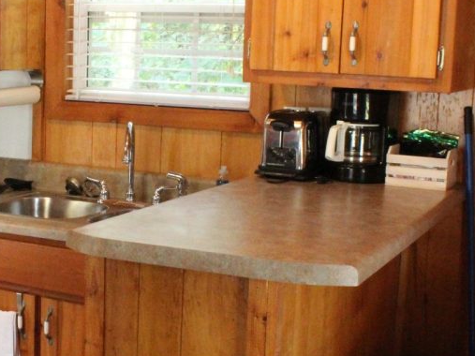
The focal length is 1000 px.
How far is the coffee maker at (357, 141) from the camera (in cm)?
306.8
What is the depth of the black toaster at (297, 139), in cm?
312.5
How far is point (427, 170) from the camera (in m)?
3.01
